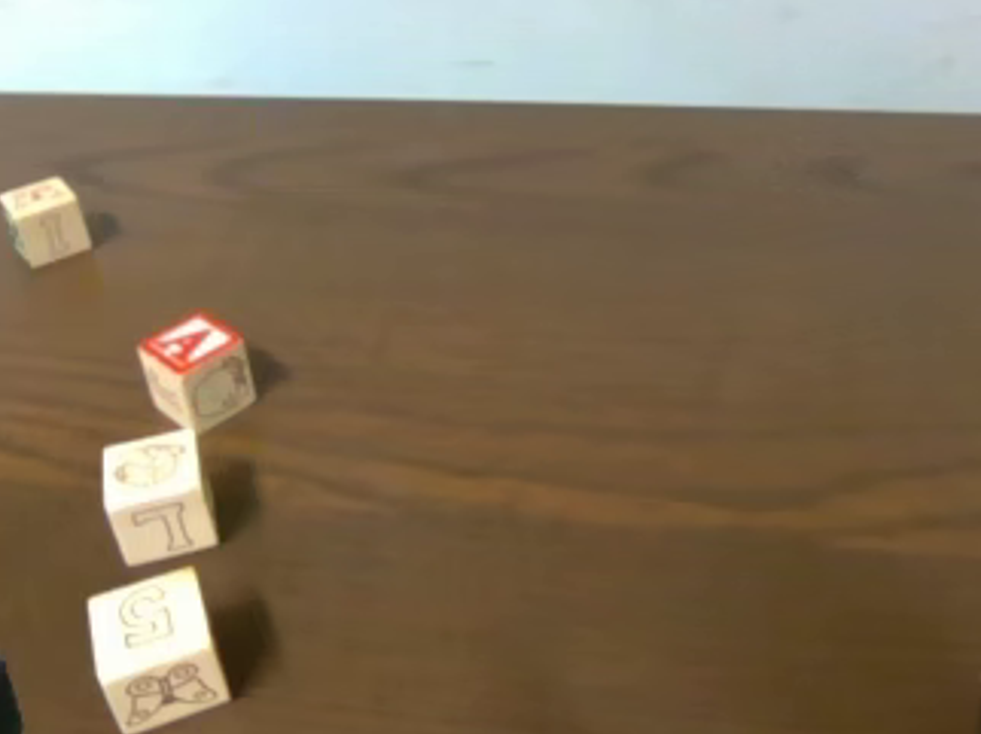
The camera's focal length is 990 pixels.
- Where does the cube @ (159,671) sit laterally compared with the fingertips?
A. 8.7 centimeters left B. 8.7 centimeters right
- A.
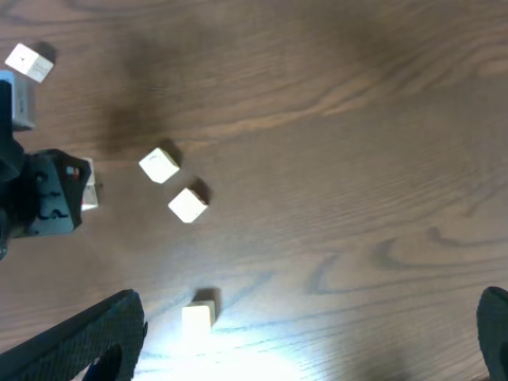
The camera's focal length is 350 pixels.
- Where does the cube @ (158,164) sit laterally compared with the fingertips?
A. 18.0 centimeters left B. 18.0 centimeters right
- A.
